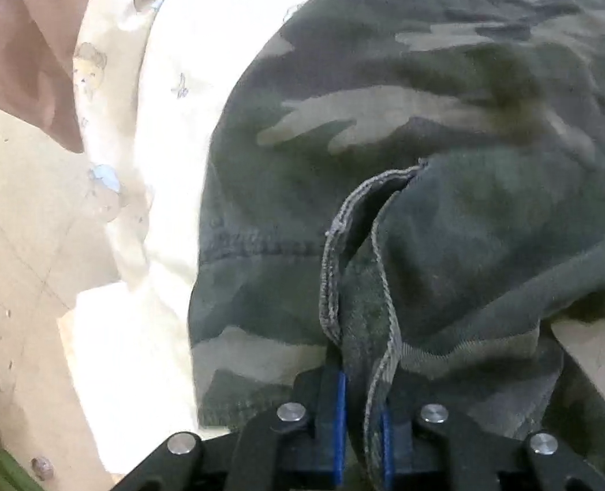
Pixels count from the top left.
How do the spot at pixel <360, 108> and the spot at pixel <173, 32> compare, which is closer to the camera? spot at pixel <360, 108>
Determine the distance from the cream bed sheet seen at <138, 58> to the spot at pixel <563, 484>. [inches] 14.4
Checking: how far is the cream bed sheet seen at <138, 58> from my camera right now, in inches? 10.4
Report the depth value at the spot at pixel <563, 484>. [inches] 1.6
